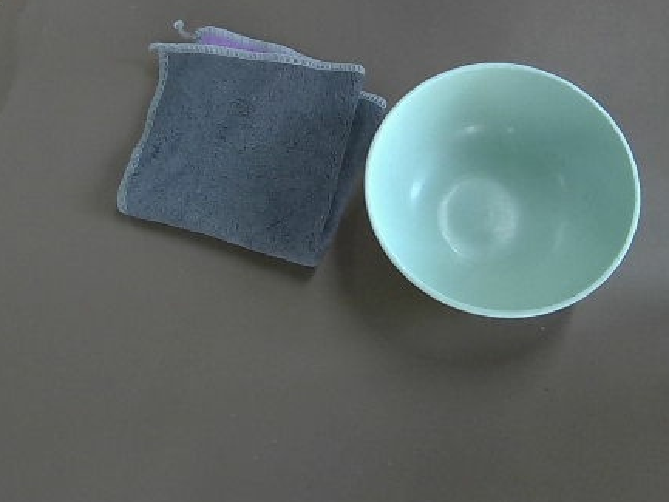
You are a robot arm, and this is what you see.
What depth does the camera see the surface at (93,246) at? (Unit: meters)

0.412

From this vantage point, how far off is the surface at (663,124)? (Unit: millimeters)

414

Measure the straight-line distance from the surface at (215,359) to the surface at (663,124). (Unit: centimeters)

29.0

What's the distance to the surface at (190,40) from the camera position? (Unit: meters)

0.445

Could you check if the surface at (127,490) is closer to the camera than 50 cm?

Yes

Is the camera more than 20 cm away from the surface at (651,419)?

Yes

